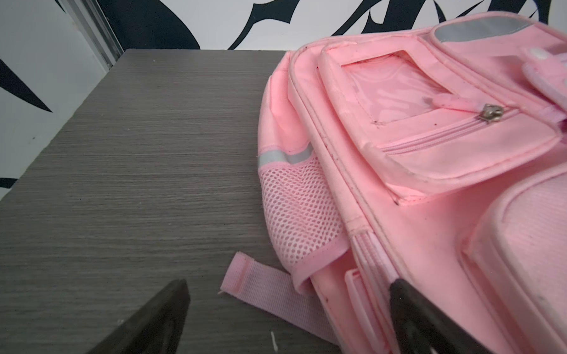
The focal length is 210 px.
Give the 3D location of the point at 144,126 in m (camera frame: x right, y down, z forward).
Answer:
(-0.166, -0.057, 0.250)

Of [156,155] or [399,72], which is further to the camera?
[156,155]

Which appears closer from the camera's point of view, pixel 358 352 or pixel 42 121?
pixel 358 352

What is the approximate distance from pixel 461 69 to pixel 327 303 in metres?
0.199

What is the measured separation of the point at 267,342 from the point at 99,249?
143 millimetres

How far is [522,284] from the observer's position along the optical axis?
0.079 meters

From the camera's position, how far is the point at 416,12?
35.8cm

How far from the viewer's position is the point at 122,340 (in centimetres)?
6.1

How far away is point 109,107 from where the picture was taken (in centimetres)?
27.5

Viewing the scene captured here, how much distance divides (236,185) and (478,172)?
17.1 centimetres

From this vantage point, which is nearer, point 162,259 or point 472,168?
point 472,168

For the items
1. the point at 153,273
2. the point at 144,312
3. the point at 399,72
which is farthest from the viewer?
the point at 399,72

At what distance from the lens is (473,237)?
0.098m

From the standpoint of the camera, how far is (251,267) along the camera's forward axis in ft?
0.507

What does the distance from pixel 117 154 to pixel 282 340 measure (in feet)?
0.755

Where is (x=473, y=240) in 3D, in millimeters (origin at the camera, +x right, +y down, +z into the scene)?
(87, 28, 97)

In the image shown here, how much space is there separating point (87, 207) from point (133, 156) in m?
0.060

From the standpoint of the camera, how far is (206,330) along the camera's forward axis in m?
0.133

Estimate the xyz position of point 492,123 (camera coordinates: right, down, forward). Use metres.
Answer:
(0.132, -0.032, 0.134)

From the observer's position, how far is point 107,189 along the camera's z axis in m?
0.196

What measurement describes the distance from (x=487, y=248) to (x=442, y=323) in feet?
0.150

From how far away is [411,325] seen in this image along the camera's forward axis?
0.259 feet

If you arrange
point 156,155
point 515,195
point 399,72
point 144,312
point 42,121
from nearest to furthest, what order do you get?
point 144,312 < point 515,195 < point 399,72 < point 156,155 < point 42,121
